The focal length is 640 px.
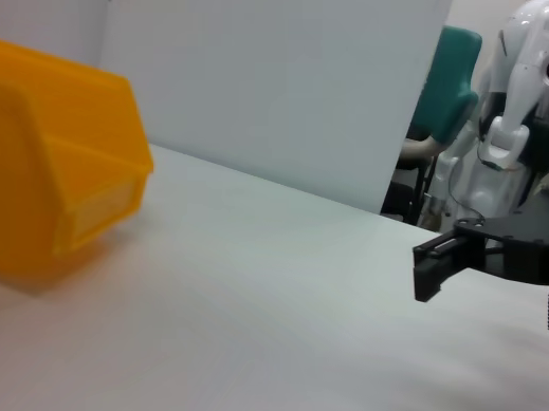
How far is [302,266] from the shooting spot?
1.808 ft

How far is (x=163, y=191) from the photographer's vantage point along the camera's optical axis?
2.117 ft

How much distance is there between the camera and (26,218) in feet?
1.21

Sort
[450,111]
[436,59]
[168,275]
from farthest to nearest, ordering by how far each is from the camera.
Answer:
[436,59]
[450,111]
[168,275]

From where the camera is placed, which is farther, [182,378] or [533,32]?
[533,32]

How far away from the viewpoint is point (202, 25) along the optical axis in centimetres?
78.2

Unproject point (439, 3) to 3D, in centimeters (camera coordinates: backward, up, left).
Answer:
(-73.4, 22.7, -18.4)

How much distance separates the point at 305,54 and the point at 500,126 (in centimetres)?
120.0

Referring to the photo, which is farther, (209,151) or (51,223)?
(209,151)

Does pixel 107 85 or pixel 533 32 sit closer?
pixel 107 85

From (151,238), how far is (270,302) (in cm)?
12.0

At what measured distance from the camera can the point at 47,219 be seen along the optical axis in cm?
36.5

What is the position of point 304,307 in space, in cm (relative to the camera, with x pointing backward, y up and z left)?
(-47.2, -7.5, -2.2)

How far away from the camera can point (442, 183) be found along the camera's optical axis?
7.565ft

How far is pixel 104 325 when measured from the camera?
371mm

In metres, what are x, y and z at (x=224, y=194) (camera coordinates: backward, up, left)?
(-0.696, 0.012, 0.054)

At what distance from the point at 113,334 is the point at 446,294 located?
1.081 feet

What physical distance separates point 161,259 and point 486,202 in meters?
1.52

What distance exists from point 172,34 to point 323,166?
247mm

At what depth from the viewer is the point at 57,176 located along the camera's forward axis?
0.36 meters

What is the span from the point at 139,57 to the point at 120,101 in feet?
1.16

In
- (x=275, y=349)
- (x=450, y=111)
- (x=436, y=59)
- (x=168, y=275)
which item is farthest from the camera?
(x=436, y=59)

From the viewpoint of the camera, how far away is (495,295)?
0.62 m
